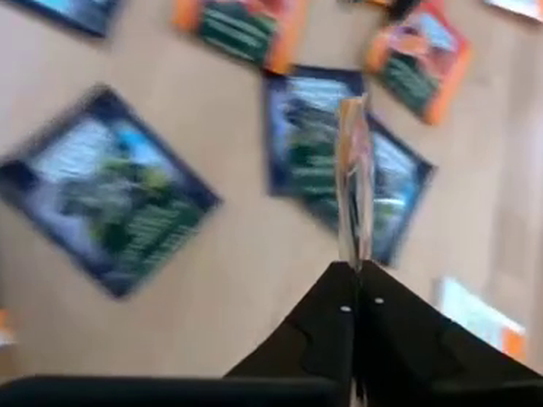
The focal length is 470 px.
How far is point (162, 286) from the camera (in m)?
0.213
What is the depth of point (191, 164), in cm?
22.9
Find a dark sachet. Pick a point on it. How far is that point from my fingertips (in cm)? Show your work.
Where the fingertips would meet: at (340, 283), depth: about 11.0 cm
Dark sachet: at (105, 188), depth: about 20.5 cm
Ahead = object depth - fingertip depth = 20.5 - 11.0 = 9.5 cm
Right of the fingertips: about -9.3 cm
Down from the fingertips: about -2.4 cm
Total distance = sqrt(ahead^2 + right^2 + down^2) = sqrt(9.5^2 + (-9.3)^2 + (-2.4)^2) = 13.5 cm
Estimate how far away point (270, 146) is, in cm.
24.9
